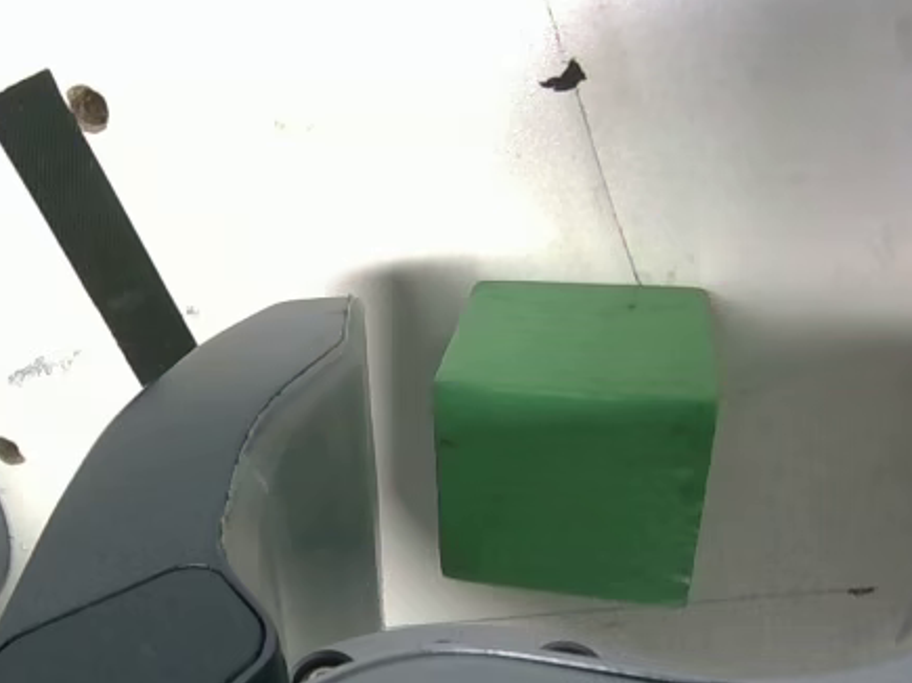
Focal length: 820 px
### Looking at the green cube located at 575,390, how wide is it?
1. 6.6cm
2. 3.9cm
2

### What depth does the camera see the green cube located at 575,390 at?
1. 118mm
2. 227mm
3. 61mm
1

